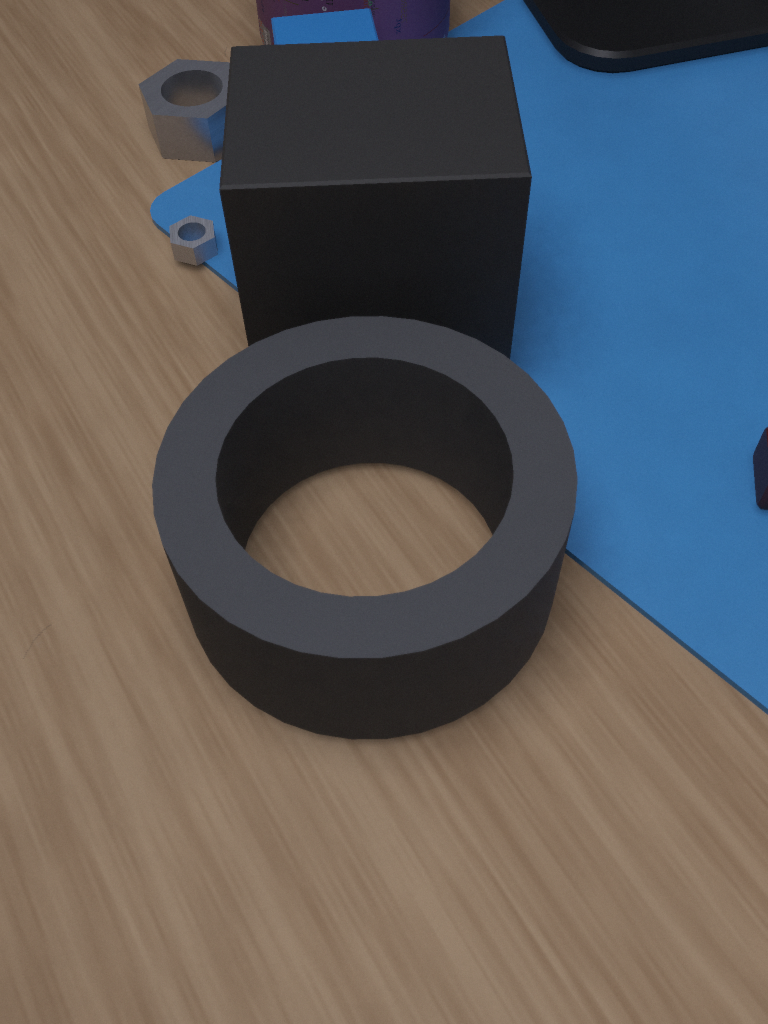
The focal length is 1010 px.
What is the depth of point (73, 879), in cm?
25.1
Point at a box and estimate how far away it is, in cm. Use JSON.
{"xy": [376, 184], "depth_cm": 26.3}
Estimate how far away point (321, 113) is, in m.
0.28
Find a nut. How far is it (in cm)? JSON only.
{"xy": [187, 123], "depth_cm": 39.7}
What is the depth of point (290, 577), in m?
0.30
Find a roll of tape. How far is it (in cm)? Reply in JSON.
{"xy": [350, 418], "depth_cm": 30.0}
